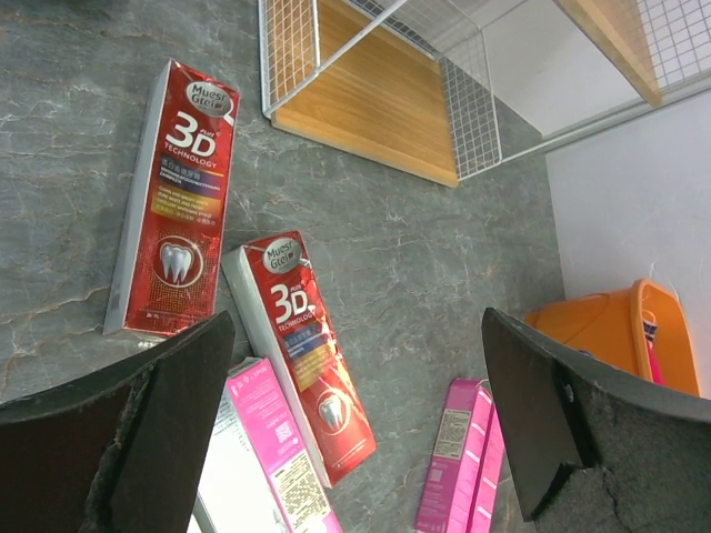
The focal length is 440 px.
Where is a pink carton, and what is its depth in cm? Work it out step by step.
Pixel: (452, 476)
Edge pixels: (433, 452), (479, 462)
Size in pixels = sqrt((479 - 433)^2 + (462 - 452)^2) = 47 px
Physical size: about 4.8 cm
Distance from the camera = focal length * physical size / size in pixels = 440 * 4.8 / 47 = 44.9 cm
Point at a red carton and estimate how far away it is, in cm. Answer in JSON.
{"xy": [167, 272], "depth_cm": 27.6}
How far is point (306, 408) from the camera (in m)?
0.327
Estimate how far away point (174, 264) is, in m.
0.281
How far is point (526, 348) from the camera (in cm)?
11.0
